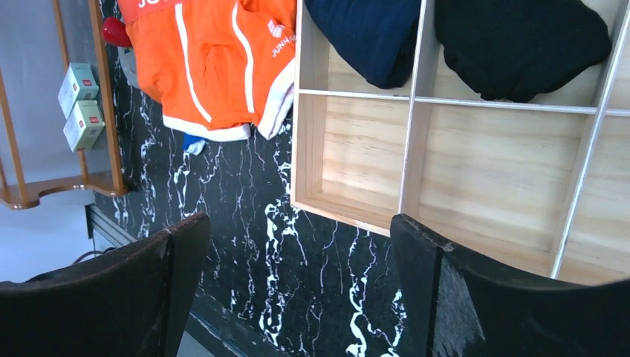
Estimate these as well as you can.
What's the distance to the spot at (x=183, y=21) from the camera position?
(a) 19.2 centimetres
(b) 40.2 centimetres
b
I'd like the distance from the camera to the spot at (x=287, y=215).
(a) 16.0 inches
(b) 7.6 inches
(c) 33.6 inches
a
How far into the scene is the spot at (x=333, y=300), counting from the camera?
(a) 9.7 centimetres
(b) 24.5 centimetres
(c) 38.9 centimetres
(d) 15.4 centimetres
c
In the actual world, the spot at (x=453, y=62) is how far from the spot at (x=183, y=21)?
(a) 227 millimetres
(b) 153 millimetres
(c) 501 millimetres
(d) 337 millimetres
d
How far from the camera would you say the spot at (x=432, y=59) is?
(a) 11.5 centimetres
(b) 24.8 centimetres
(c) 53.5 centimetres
b
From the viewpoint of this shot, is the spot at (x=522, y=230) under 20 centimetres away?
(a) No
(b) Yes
a
